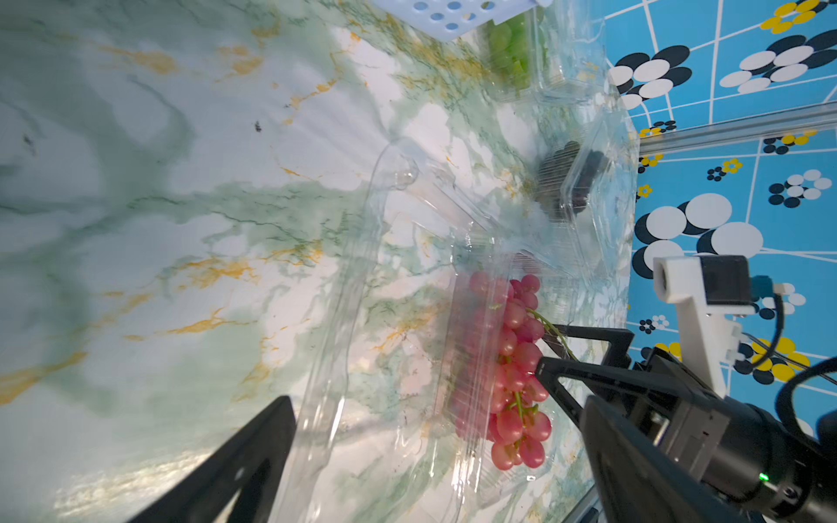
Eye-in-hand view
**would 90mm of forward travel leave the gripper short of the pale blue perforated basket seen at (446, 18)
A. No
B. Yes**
B

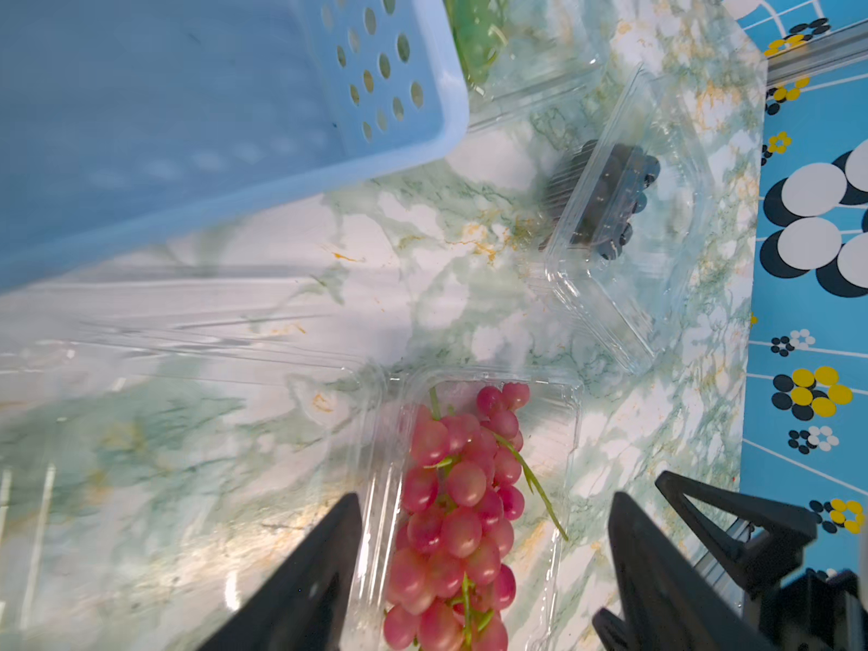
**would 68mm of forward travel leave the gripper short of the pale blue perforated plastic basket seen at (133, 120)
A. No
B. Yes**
B

